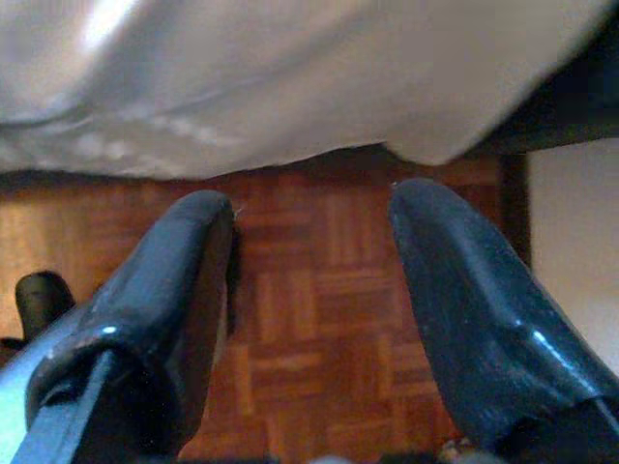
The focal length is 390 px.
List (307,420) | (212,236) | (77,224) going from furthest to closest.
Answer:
1. (307,420)
2. (77,224)
3. (212,236)

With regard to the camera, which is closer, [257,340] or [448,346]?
[448,346]

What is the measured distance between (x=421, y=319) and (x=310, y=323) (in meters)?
0.739

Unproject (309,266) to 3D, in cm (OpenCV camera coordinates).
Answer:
(0.2, 7.3, 78.4)

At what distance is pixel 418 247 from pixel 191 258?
0.152 feet

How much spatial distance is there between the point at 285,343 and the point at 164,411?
30.25 inches

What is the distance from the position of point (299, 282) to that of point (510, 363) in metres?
0.737

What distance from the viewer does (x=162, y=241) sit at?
0.069 metres

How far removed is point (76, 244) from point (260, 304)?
0.354 meters

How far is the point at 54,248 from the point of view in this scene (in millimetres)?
696

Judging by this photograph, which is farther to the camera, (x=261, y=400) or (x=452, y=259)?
(x=261, y=400)

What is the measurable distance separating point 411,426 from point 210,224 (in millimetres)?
930

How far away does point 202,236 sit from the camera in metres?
0.073

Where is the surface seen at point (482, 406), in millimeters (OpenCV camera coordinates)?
(28, 28, 62)

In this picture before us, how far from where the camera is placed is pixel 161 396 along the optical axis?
0.198 ft

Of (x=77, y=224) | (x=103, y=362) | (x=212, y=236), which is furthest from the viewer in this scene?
(x=77, y=224)

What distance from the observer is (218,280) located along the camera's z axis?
8.3 cm

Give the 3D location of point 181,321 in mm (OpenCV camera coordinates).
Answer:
(-20, 14, 60)

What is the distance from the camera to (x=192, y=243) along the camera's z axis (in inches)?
2.76

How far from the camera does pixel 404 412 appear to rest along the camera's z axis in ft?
2.802

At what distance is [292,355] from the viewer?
807 millimetres

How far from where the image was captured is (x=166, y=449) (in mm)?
65
